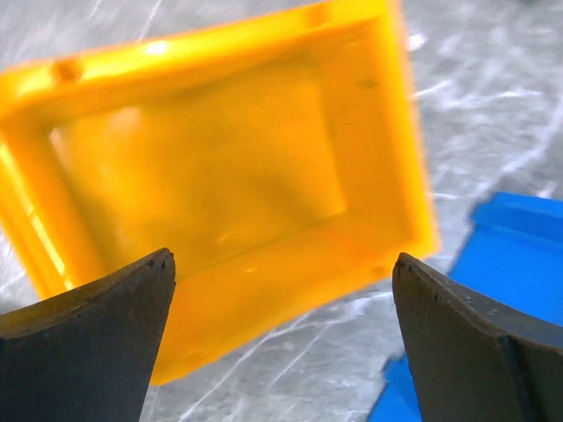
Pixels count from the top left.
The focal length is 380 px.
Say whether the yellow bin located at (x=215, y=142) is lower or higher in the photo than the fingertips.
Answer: higher
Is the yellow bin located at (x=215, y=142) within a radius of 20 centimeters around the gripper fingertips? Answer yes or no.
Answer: yes
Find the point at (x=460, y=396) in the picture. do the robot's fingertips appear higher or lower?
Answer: higher
